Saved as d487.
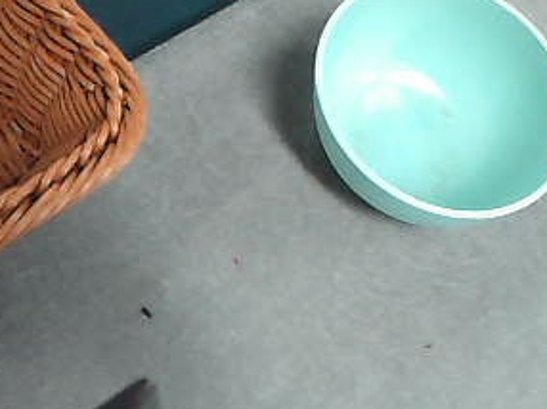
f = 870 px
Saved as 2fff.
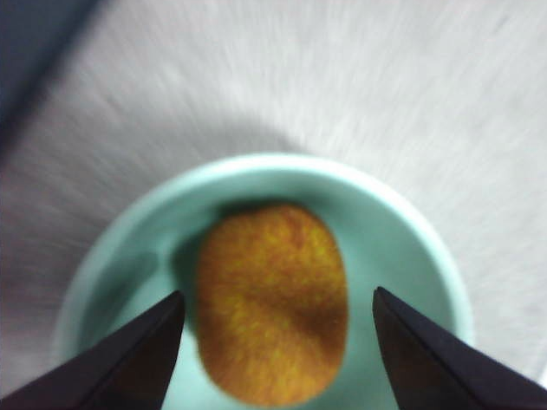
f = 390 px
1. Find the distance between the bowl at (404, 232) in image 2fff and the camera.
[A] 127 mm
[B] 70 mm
A
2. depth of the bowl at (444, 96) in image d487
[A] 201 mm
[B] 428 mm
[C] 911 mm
B
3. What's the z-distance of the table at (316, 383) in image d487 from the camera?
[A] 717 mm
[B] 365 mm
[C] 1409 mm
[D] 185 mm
B
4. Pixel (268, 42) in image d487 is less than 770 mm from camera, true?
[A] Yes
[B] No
A
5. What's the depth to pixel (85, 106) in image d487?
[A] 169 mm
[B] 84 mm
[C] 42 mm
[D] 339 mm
D
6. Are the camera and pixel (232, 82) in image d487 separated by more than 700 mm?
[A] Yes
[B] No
B
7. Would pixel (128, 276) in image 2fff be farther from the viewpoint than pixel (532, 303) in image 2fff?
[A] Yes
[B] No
B
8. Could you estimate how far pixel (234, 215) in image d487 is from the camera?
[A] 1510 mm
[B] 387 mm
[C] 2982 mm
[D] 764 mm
B
